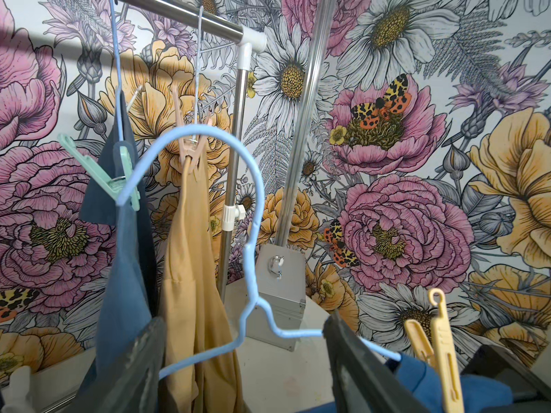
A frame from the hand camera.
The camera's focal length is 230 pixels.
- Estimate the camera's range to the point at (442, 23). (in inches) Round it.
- 23 in
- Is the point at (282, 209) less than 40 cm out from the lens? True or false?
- False
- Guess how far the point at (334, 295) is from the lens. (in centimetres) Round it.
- 89 cm
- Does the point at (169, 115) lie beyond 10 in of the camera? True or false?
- True
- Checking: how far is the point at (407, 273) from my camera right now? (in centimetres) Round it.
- 71 cm
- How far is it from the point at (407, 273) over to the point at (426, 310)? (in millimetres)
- 97 mm
